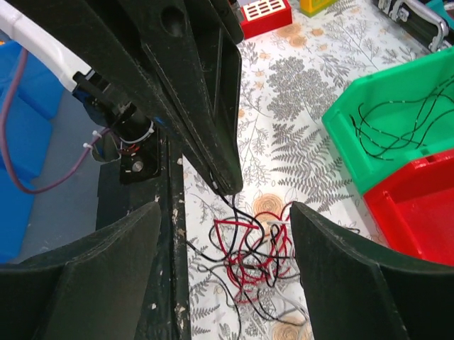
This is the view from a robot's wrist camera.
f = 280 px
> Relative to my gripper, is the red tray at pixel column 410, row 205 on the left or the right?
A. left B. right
B. right
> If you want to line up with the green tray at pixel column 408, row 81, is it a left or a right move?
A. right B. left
A. right
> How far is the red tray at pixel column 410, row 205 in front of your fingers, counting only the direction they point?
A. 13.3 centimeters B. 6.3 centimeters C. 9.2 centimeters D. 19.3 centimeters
C. 9.2 centimeters
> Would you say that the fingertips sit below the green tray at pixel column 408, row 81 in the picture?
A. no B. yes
B. yes
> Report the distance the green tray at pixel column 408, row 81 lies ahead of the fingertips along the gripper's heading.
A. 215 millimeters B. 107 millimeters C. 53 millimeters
A. 215 millimeters
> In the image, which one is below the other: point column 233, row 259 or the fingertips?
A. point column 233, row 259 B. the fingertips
A. point column 233, row 259
